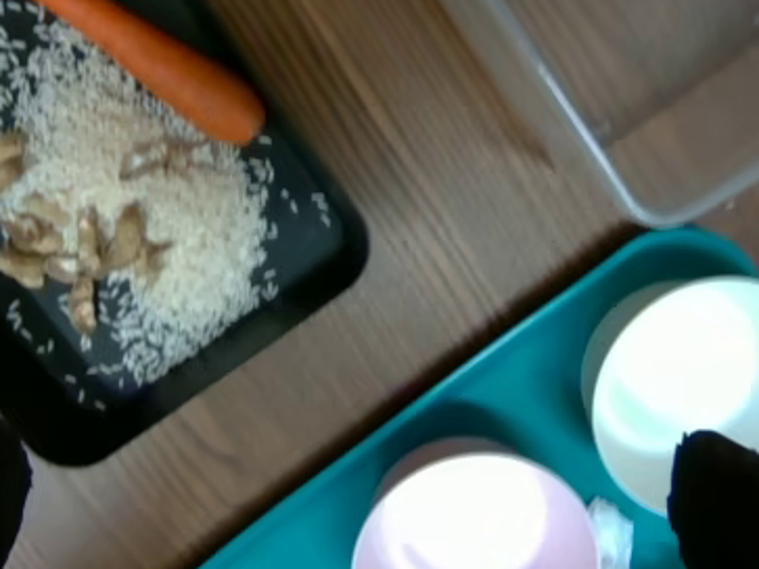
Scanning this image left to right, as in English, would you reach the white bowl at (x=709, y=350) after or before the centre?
after
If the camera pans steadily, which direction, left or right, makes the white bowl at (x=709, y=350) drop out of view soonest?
left
